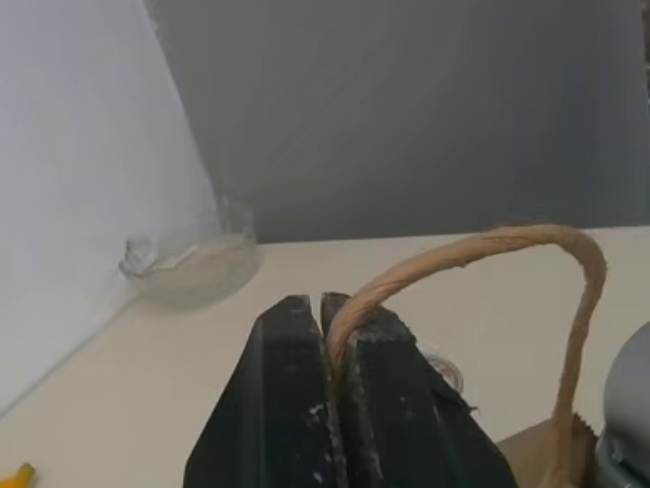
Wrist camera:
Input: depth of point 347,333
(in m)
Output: 0.08 m.
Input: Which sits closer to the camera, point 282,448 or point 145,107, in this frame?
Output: Point 282,448.
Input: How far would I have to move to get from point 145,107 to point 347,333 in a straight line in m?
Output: 0.81 m.
